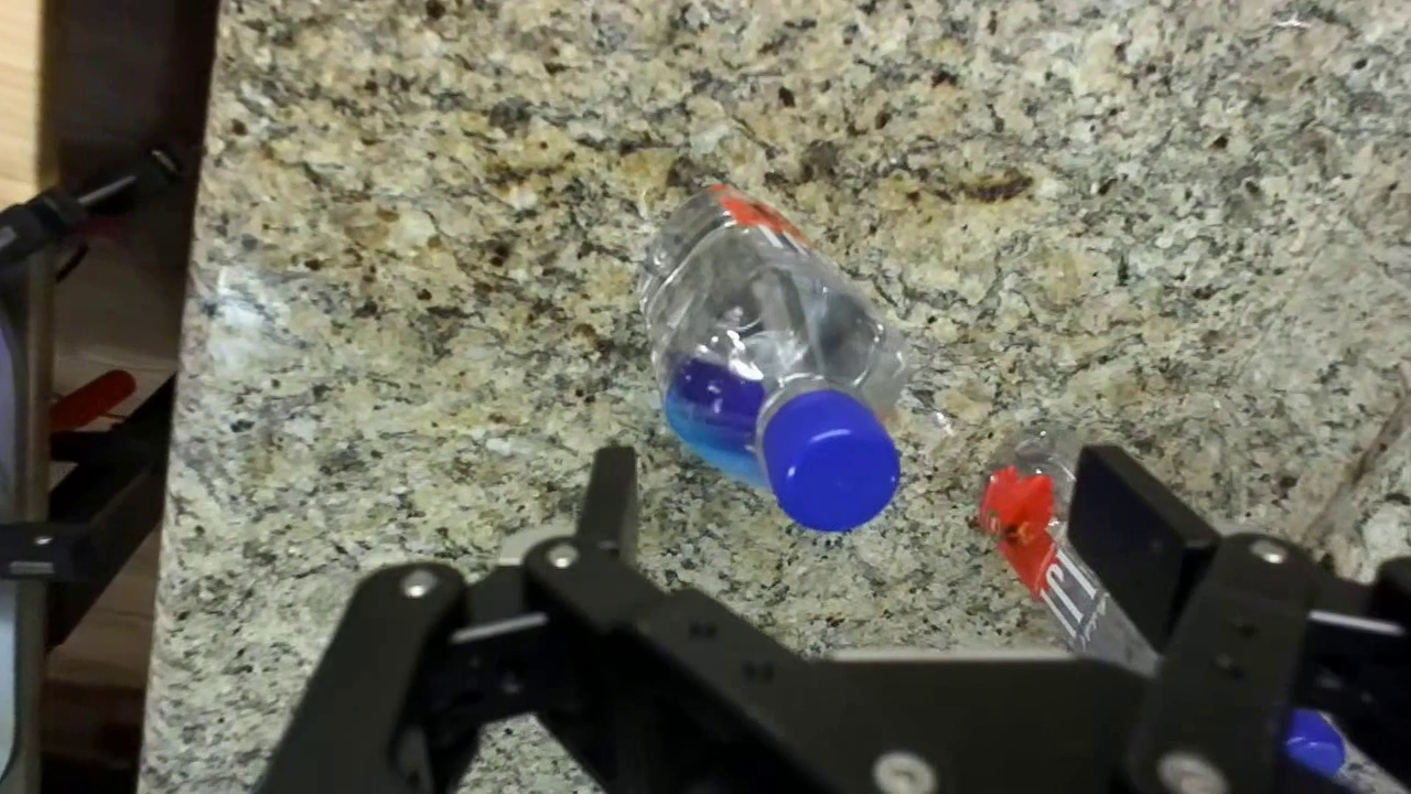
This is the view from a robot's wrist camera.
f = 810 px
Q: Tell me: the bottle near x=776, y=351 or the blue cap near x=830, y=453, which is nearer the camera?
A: blue cap
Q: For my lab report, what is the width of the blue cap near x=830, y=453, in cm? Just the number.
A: 3.0
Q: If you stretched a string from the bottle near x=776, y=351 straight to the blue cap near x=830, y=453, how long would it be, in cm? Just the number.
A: 4.6
